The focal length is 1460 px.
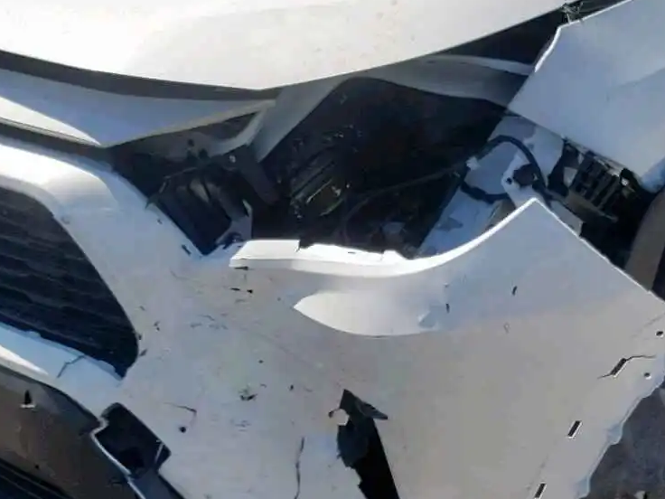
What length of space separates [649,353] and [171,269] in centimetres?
77

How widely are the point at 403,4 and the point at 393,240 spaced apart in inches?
15.5

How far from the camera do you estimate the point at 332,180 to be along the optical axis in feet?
8.09

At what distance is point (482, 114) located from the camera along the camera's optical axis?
2548 mm

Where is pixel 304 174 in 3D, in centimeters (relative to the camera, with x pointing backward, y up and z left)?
(-244, 12, 5)

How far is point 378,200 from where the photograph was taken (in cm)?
252

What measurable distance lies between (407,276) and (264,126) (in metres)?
0.39

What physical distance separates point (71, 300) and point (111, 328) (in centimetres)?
9

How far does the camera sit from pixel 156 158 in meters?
2.37

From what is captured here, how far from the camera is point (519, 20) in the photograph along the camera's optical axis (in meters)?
2.43

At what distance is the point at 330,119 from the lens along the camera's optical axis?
2.50 metres

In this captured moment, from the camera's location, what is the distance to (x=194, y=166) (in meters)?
2.35

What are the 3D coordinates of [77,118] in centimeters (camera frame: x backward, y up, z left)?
(-234, 21, 41)

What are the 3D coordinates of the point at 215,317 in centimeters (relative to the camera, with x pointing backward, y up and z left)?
(-225, -11, 18)

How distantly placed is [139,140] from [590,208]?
0.74m

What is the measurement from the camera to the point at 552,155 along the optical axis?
2.38 meters

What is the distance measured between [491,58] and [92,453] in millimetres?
936

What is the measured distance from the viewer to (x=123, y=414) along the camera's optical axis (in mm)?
2326
